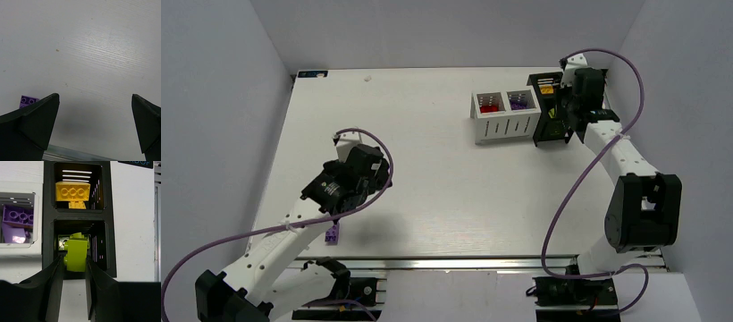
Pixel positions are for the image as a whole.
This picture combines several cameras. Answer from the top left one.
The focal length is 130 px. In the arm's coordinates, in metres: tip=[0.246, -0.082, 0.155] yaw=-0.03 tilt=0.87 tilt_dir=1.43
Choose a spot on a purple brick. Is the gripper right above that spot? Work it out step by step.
Purple brick: at (27, 100)
Going straight down, the gripper lands at: (89, 88)
Offset right in the picture ≈ -0.126 m
Offset up in the picture ≈ -0.024 m
Picture right, in the arm's axes = (cos(yaw), sin(yaw)) = (cos(-0.03), sin(-0.03)) = (1.000, -0.030)
Picture up, in the arm's axes = (-sin(yaw), cos(yaw)) = (0.030, 1.000)
Move = offset right × picture right + offset up × picture up = -0.126 × (1.000, -0.030) + (-0.024) × (0.030, 1.000) = (-0.127, -0.020) m
Target = tip + move = (0.246, -0.082) + (-0.127, -0.020) = (0.119, -0.102) m
Length of the move = √((-0.127)² + (-0.020)²) = 0.129 m
Lined up (within 0.02 m)? 0.129 ≥ 0.02, so no
